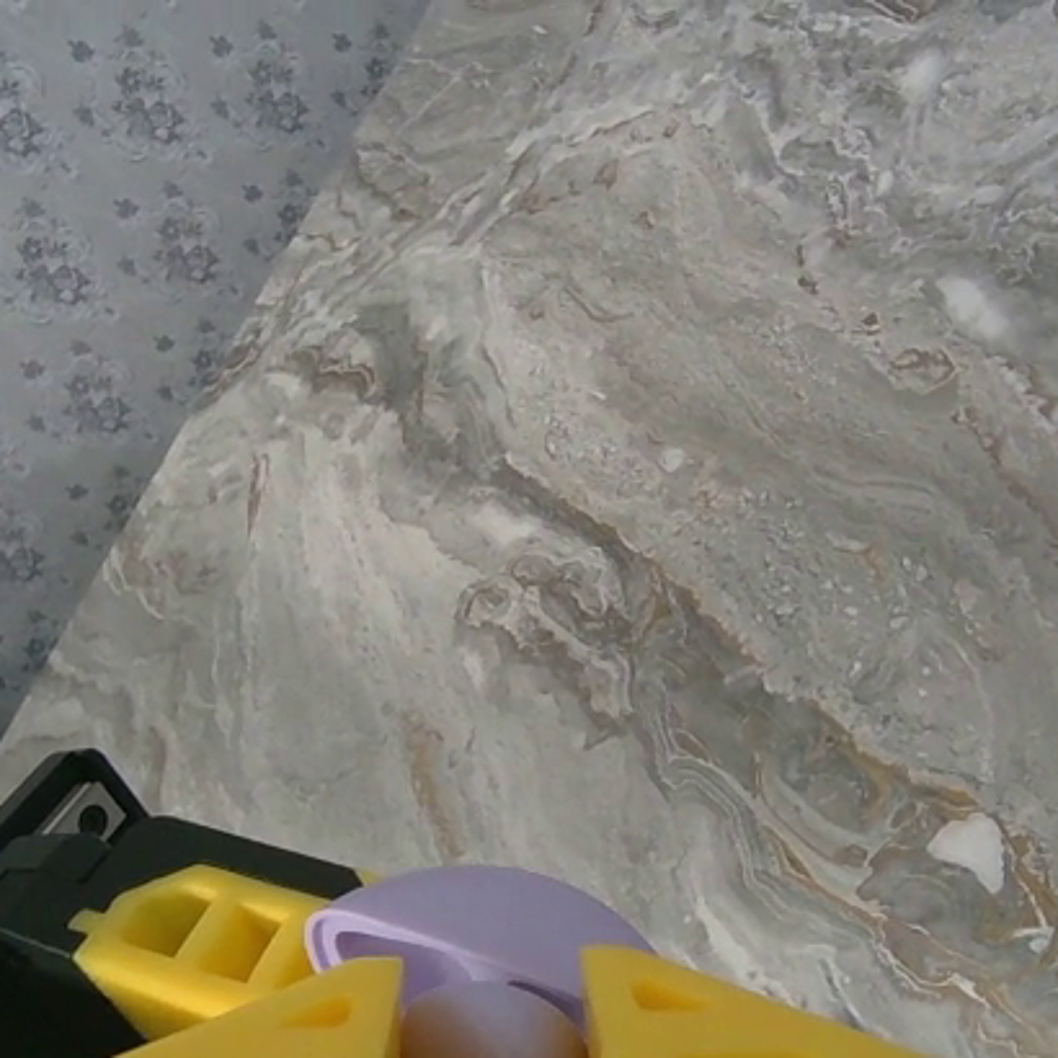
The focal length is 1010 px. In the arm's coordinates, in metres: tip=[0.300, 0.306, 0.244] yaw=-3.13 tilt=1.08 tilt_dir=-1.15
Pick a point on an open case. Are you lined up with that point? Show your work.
Open case: at (473, 919)
Spot straight below the gripper: (492, 1001)
Gap right in the picture ≈ -0.006 m
Gap up in the picture ≈ 0.010 m
Picture right, in the arm's axes = (cos(yaw), sin(yaw)) = (cos(-3.13), sin(-3.13)) = (-1.000, -0.012)
Picture up, in the arm's axes = (-sin(yaw), cos(yaw)) = (0.012, -1.000)
Move = gap right × picture right + gap up × picture up = -0.006 × (-1.000, -0.012) + 0.010 × (0.012, -1.000) = (0.006, -0.010) m
Goal = tip + move = (0.300, 0.306) + (0.006, -0.010) = (0.306, 0.296) m
Length of the move = √(0.006² + (-0.010)²) = 0.012 m
Lined up (within 0.02 m)? 0.012 < 0.02, so yes
